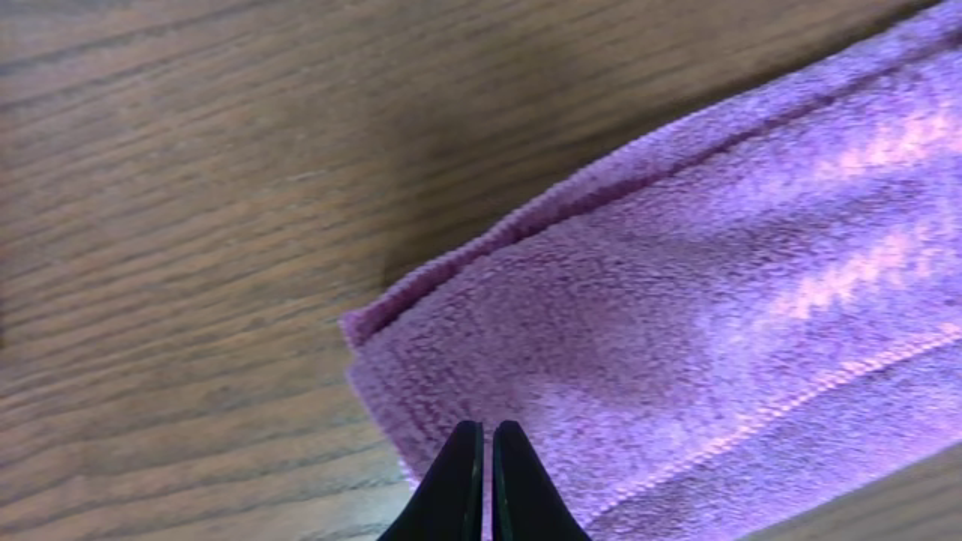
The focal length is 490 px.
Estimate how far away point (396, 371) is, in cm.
12.3
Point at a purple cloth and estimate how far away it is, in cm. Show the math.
Position in the image: (699, 314)
Opposite edges: (634, 142), (798, 511)
Span in the image = √((798 - 634)² + (511 - 142)²) = 404 px
Real span ≈ 10.8 cm
Depth = focal length · real span / span in the image = 490 · 10.8 / 404 = 13.1 cm
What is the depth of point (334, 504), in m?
0.15
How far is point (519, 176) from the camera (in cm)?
15.3
